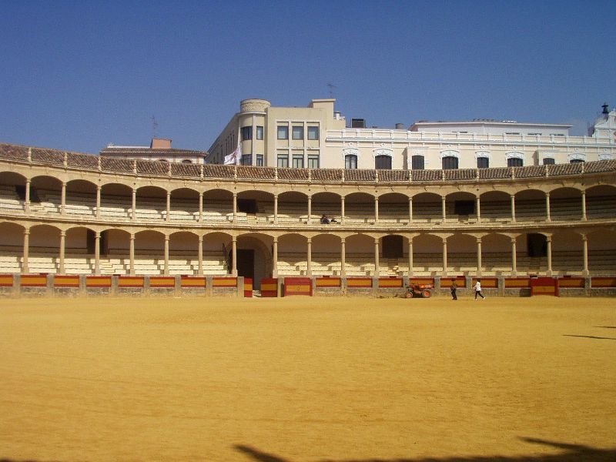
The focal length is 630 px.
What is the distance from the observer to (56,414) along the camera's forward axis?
8312 mm

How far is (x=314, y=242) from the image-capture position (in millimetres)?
48719

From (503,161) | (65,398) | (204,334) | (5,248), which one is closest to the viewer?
(65,398)

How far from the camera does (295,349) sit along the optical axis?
14.2m

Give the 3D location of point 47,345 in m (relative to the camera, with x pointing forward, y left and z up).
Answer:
(14.18, 5.86, -2.57)

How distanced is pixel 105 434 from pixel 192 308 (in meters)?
19.3

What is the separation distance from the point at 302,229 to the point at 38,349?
32851mm

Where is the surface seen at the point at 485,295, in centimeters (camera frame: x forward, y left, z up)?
(3856, -1086, -393)

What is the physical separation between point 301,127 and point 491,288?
24878 millimetres

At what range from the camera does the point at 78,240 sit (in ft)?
142

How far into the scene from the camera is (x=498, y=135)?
2266 inches

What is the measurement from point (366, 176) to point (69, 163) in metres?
21.1

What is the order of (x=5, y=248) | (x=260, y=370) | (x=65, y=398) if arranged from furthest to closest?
(x=5, y=248) > (x=260, y=370) > (x=65, y=398)

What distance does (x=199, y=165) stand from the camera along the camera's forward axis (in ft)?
148

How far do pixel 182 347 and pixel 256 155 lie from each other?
43.6m

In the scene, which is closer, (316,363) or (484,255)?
(316,363)

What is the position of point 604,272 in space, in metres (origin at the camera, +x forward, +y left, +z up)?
(43.31, -20.40, -2.83)

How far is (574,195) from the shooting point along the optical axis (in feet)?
155

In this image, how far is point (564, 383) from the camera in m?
10.5

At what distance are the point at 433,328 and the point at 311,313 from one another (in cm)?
700

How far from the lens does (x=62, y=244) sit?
39.2 meters

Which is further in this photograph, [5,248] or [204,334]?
[5,248]

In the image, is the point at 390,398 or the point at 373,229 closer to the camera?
the point at 390,398
